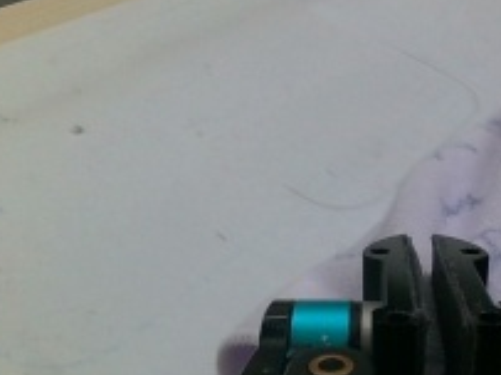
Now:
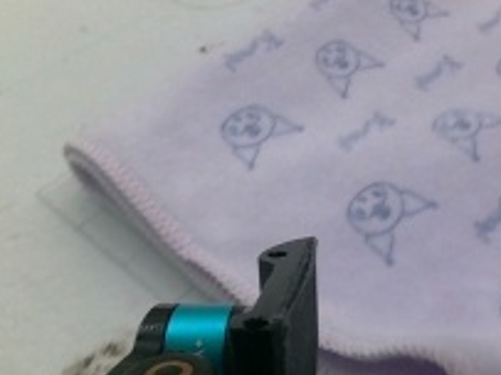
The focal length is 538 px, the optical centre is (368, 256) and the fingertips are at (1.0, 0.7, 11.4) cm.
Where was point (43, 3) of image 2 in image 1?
[175, 201]
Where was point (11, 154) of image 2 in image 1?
out of view
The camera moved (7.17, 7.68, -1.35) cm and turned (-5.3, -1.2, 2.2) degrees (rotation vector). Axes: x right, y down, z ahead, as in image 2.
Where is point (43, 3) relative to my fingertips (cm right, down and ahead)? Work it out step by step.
Match in image 1: (175, 201)
Lens distortion: small
Corrected for the turn = (175, 201) rotated by (5.3, 1.2, -2.2) degrees = (182, 158)
Parallax in y = 158 - 3 = 155 px
Pixels from centre = 158 - 256 = -98 px
Depth = (focal length × move down - pixels from centre × move ahead) / parallax = (538 × 7.68 - (-98) × (-1.35)) / 155 = (4131.84 - 132.3) / 155 = 3999.54 / 155 = 25.8 cm
Right of the camera ≈ -15.8 cm
Down from the camera ≈ -12.3 cm
From the fingertips = (right, down, depth) - fingertips = (-15.8, -12.3, 25.8) - (1.0, 0.7, 11.4) = (-16.8, -13.0, 14.4) cm
Between the fingers? no
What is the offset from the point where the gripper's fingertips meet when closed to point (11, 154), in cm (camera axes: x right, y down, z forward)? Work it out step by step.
Match in image 1: out of view, so can't triangulate
Depth by eye ≈ 19.8 cm
Right of the camera ≈ -13.3 cm
Down from the camera ≈ -3.8 cm
From the fingertips = (right, down, depth) - fingertips = (-13.3, -3.8, 19.8) - (1.0, 0.7, 11.4) = (-14.3, -4.5, 8.4) cm
Between the fingers? no
